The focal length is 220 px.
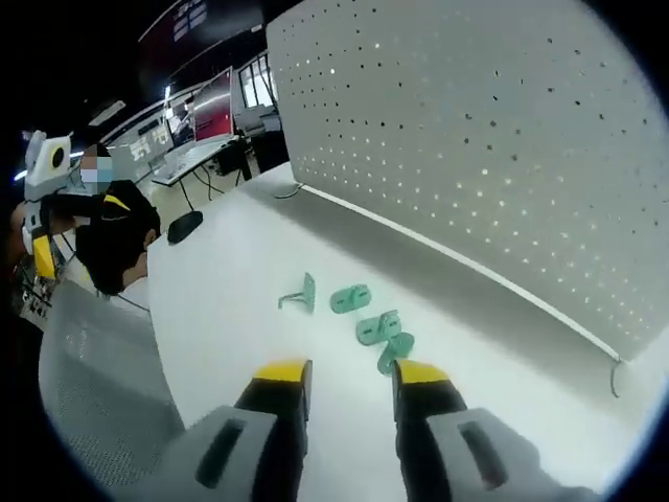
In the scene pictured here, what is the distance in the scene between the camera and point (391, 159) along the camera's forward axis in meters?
0.254

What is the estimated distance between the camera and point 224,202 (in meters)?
0.465

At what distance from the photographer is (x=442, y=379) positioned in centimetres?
8.4

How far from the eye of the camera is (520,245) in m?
0.186

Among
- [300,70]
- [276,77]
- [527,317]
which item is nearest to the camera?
[527,317]

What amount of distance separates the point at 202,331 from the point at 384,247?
265 mm

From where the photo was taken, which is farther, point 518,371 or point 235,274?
point 235,274

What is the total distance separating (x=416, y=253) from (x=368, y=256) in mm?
64

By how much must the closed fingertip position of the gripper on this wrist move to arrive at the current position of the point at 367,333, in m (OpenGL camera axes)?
(0.008, -0.019, -0.080)

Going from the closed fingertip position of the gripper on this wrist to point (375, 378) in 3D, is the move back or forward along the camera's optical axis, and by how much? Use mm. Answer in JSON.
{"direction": "forward", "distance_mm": 49}

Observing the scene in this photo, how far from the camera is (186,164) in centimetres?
48.1

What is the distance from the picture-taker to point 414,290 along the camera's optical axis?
0.796 ft

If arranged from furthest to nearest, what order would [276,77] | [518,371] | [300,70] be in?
[276,77] > [300,70] > [518,371]

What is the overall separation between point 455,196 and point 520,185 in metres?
0.078

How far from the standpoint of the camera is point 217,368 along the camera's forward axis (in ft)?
0.611

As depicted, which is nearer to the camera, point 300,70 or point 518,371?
point 518,371

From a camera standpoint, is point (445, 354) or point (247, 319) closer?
point (445, 354)

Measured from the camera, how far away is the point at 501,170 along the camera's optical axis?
16.3cm

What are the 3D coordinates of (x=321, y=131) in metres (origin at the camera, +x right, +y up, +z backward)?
(-0.042, 0.199, -0.308)

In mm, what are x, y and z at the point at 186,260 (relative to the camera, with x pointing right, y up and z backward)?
(-292, -7, -322)

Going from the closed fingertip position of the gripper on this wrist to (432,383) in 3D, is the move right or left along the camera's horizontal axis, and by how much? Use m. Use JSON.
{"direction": "right", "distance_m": 0.026}

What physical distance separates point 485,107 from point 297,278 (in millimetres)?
282

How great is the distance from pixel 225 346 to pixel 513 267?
1.127 ft

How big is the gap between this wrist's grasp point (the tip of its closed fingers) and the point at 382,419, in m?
0.086

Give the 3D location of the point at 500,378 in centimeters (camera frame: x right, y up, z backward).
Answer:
(14.7, -11.7, -15.2)

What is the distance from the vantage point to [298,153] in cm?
38.8

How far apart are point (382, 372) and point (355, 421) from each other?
5.2cm
